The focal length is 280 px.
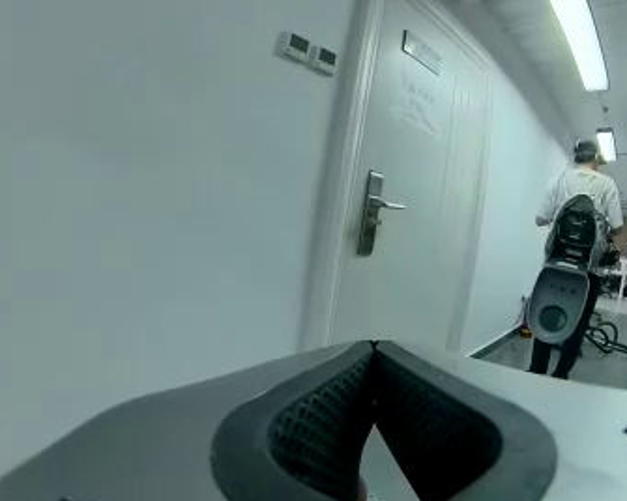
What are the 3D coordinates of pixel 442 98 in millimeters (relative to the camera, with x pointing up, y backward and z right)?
(845, -1308, 698)

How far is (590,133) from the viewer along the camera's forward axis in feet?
9.091

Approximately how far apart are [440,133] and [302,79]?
0.861 meters

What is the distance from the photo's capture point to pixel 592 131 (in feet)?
8.853

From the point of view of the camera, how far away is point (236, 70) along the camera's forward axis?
2.638ft

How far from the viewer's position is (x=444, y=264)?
5.126ft

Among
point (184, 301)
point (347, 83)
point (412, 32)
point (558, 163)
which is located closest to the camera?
point (184, 301)

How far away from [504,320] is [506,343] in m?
0.279

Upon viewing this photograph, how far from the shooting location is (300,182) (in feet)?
3.287

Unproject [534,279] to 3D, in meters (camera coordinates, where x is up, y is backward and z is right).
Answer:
(-0.417, -2.645, 2.488)

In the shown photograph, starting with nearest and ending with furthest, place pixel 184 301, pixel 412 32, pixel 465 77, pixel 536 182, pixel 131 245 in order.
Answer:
pixel 131 245 → pixel 184 301 → pixel 412 32 → pixel 465 77 → pixel 536 182

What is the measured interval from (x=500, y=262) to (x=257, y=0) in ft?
7.766

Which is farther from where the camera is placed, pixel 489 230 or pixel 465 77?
pixel 489 230

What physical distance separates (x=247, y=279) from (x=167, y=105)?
23.53 inches

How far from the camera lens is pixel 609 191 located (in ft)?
3.705

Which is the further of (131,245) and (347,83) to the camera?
(347,83)

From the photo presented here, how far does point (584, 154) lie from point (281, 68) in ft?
6.417

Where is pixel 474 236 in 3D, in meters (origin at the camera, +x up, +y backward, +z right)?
(0.071, -1.667, 1.053)

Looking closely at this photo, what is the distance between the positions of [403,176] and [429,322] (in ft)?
2.963

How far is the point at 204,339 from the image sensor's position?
937mm

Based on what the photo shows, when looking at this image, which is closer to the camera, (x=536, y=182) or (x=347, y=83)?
(x=347, y=83)

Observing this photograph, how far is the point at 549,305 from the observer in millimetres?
1429

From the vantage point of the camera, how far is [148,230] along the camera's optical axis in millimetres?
791
